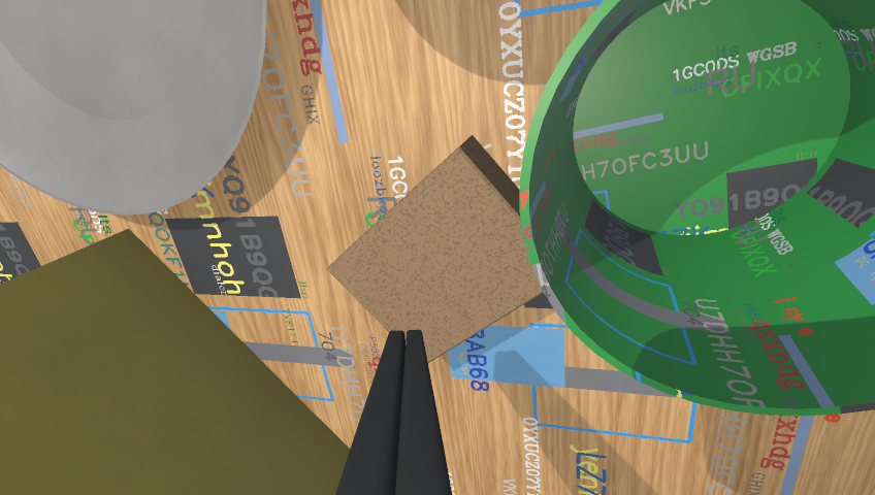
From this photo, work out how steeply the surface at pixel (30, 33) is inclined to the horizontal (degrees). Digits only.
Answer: 0
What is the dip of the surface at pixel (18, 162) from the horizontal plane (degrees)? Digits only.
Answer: 32
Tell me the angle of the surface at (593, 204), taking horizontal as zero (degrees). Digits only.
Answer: 82
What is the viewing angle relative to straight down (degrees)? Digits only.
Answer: 30
